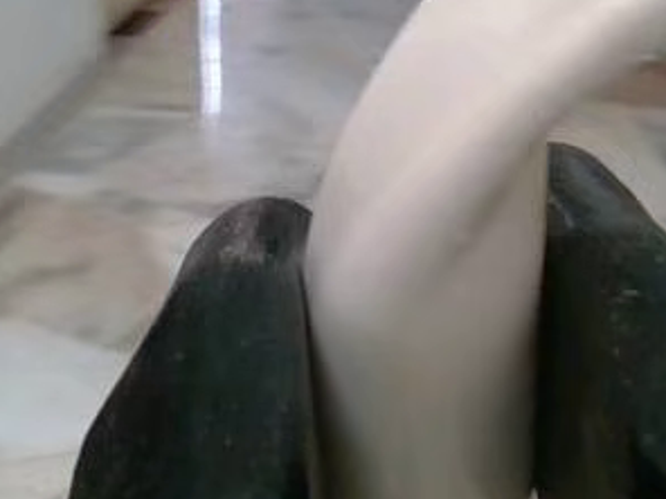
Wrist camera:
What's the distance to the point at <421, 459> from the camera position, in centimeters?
That's 7.4 centimeters.
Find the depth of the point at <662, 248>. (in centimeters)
Looks like 7.4 centimeters.
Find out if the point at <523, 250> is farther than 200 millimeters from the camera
no
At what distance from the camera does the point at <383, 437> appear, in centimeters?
Around 7.3 centimeters.
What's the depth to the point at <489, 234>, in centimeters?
I'd say 6.5 centimeters.
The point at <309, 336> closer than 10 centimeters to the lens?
yes
